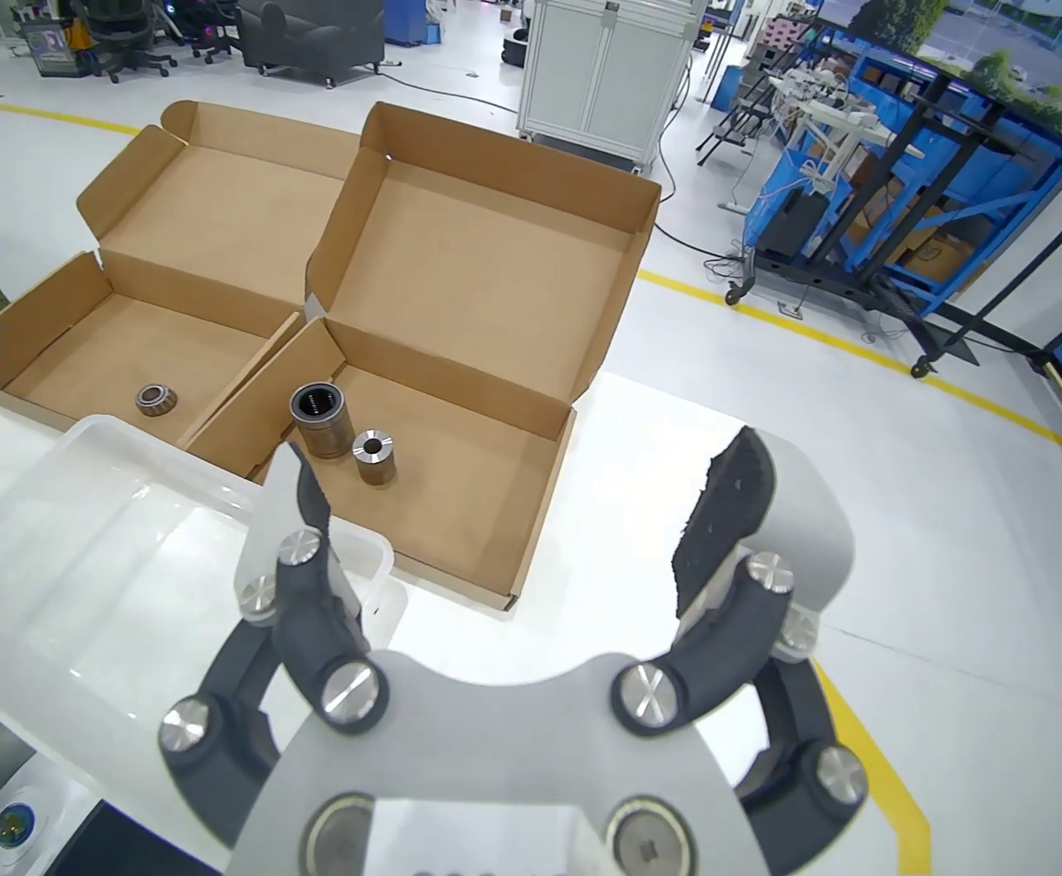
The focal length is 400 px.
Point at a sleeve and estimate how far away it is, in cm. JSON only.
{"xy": [319, 418], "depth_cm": 37.6}
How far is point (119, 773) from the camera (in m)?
0.25
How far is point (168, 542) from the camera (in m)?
0.36
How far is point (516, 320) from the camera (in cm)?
44.1
